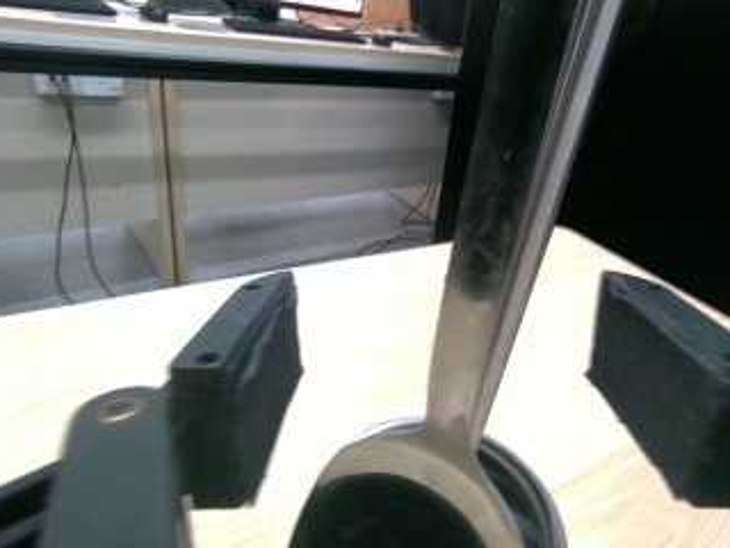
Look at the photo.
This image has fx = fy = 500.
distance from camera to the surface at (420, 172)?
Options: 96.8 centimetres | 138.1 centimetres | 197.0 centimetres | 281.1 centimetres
197.0 centimetres

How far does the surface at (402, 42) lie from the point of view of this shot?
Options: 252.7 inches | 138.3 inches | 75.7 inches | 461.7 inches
75.7 inches

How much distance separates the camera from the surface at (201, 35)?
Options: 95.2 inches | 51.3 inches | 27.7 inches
51.3 inches

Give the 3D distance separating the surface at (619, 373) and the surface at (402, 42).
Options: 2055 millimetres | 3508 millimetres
2055 millimetres

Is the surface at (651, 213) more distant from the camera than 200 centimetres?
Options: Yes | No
No

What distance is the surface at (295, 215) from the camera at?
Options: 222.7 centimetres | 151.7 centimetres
222.7 centimetres

